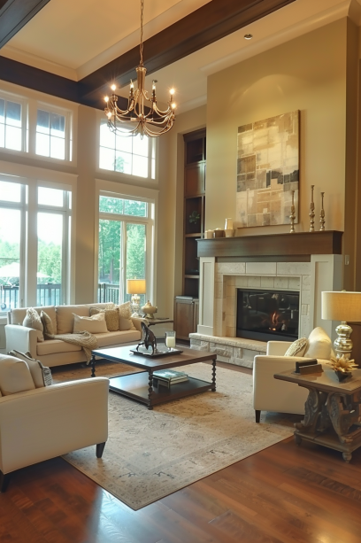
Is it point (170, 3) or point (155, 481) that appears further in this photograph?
point (170, 3)

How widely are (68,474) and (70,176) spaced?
535cm

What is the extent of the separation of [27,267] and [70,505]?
187 inches

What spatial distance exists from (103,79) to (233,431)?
5.55m

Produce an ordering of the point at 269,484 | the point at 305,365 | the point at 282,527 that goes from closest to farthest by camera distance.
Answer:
the point at 282,527
the point at 269,484
the point at 305,365

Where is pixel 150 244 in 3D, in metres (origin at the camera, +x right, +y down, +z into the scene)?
(-0.60, -0.56, 8.48)

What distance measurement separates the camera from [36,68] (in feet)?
21.8

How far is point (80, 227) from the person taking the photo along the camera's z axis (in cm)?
727

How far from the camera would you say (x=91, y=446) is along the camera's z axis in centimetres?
331

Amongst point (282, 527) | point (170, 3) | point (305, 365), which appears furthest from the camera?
point (170, 3)

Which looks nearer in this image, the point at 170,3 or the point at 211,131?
the point at 170,3

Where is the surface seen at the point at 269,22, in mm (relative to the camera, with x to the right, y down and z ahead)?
(1168, -3266, 5480)

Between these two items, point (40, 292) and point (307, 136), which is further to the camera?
point (40, 292)

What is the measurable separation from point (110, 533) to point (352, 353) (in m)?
3.67

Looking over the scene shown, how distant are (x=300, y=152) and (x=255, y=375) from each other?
331cm

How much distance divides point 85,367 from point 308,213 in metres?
3.72

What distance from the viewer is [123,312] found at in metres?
6.60

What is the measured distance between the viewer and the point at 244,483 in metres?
2.77

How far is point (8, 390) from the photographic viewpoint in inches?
106

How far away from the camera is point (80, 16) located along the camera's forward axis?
549cm

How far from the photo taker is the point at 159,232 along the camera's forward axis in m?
8.52

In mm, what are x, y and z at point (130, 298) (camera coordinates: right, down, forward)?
(-978, 537, 8164)

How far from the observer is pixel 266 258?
6.00 m
